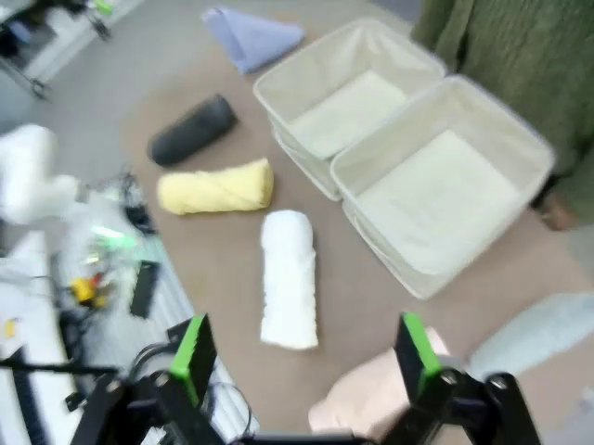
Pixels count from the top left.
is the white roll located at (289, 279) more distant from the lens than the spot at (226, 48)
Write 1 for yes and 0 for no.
0
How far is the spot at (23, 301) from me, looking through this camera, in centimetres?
83.4 cm
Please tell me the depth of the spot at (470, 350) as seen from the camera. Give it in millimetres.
456 mm
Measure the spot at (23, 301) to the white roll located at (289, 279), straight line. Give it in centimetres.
97.0 cm
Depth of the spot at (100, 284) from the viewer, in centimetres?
82.1 cm
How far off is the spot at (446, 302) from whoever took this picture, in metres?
0.492 m
